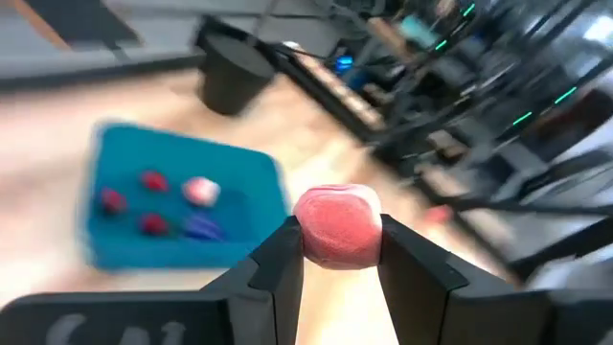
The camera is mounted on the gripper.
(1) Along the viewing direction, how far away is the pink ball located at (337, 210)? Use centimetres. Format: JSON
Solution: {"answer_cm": 9.7}
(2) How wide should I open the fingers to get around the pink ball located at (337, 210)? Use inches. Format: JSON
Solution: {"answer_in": 1.0}
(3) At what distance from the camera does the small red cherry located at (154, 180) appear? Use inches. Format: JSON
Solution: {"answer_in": 13.1}
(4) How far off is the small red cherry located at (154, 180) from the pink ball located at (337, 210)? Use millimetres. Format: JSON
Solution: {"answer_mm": 295}
